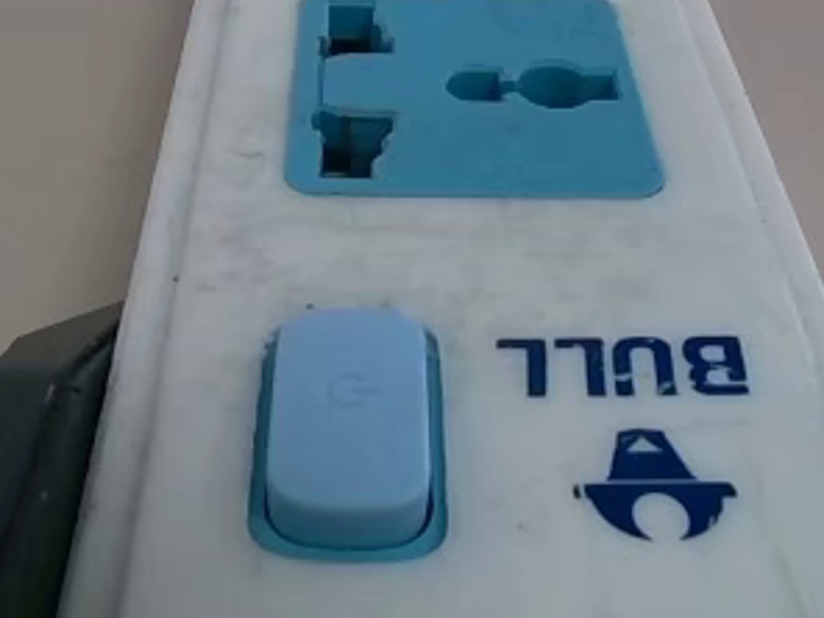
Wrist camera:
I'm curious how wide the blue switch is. It's about 12 mm across.
